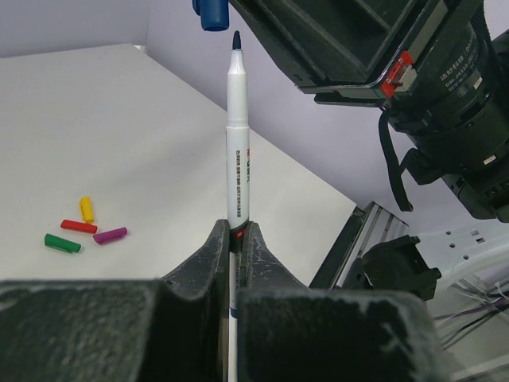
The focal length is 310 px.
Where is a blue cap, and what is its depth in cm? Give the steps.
Location: (212, 11)
Endpoints: (200, 15), (228, 15)
Size in pixels = 228 - 200 = 28 px
Actual size ≈ 1.1 cm
Depth = focal length * actual size / size in pixels = 310 * 1.1 / 28 = 12.2 cm
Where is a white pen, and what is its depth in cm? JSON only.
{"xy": [237, 126], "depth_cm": 12.5}
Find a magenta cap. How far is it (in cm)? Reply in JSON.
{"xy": [103, 238], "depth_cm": 40.2}
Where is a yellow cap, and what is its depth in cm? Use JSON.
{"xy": [85, 204], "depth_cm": 42.7}
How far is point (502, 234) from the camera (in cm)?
34.9
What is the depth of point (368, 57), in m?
0.126
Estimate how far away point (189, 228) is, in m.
0.473
